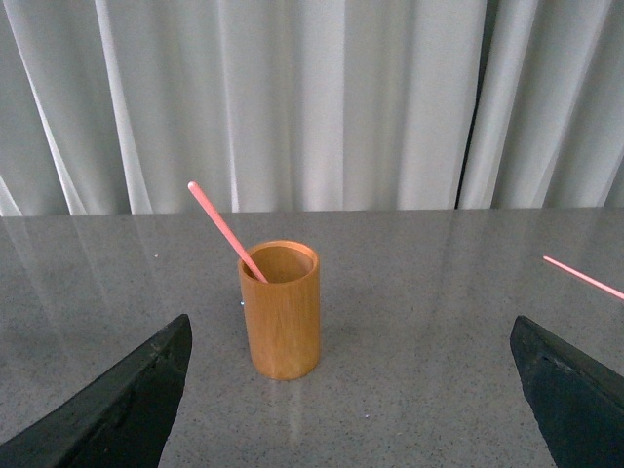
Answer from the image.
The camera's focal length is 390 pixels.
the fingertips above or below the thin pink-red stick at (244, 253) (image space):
Below
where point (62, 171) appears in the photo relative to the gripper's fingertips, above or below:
Above
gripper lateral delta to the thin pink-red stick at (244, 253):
Left 7.4 centimeters
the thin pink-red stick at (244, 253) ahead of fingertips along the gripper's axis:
23.9 centimeters
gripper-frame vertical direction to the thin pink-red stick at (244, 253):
Down
